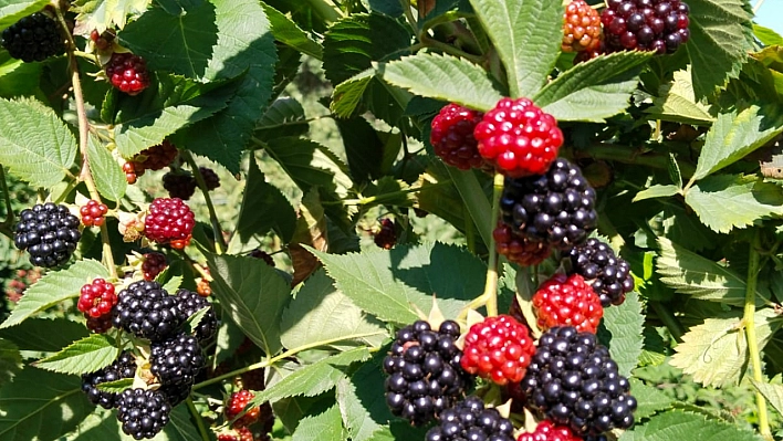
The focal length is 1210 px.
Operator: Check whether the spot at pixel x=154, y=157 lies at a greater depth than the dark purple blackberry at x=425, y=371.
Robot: yep
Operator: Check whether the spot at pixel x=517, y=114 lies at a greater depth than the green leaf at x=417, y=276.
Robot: nope
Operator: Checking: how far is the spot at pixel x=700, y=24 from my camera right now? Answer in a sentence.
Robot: Its depth is about 36.0 cm.
